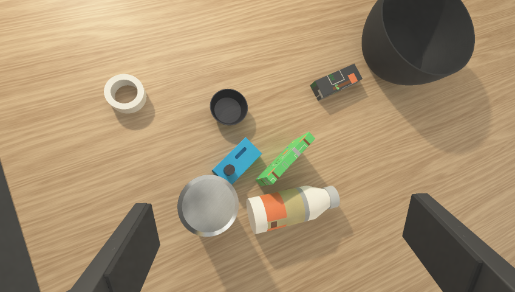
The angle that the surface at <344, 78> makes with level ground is 0°.
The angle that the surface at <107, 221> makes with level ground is 0°.
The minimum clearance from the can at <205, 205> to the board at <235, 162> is 8mm.
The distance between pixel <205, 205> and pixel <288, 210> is 137mm.
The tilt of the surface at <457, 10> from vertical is 1°.
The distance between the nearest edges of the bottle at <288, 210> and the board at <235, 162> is 27mm.
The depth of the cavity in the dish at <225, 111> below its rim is 16mm.
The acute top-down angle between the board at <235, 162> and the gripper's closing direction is 44°.
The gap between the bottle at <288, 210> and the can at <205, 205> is 27mm.
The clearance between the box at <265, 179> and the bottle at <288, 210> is 12mm.
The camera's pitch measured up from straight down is 16°.
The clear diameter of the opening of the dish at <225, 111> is 50mm.
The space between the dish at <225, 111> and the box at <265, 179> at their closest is 71mm.
